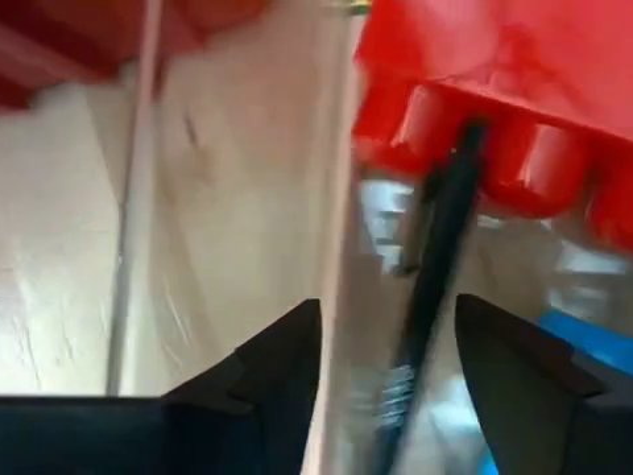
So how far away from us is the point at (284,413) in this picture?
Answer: 6.8 cm
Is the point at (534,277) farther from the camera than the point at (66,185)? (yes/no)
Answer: No
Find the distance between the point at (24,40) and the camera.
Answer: 12.1 cm
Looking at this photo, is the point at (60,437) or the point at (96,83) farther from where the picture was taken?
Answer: The point at (96,83)
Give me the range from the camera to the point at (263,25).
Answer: 13.2 cm
